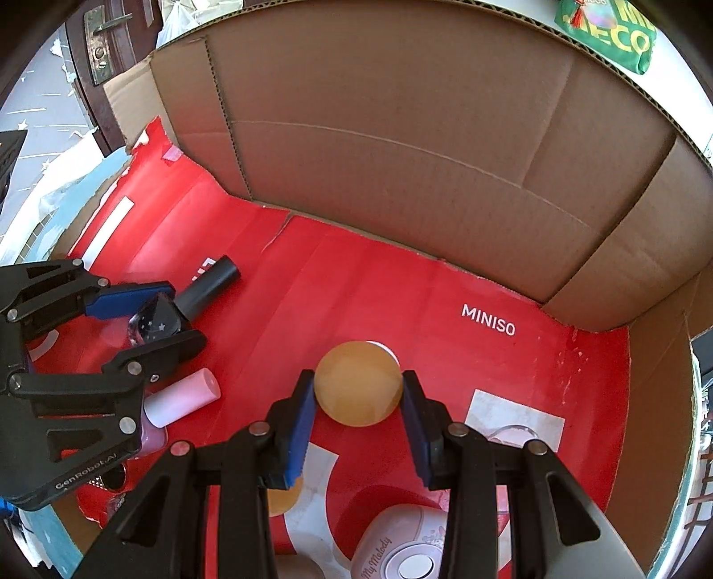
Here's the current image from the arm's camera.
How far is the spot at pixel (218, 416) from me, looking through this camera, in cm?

12 cm from the camera.

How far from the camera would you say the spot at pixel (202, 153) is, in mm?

It's roughly 149 mm from the lens.

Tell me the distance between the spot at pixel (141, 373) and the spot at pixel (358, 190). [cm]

Roughly 14 cm in a straight line.

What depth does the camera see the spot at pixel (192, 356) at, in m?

I'd say 0.12 m.

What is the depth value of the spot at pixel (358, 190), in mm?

Somewhere near 136 mm.

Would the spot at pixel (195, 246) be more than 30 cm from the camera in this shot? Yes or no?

No.

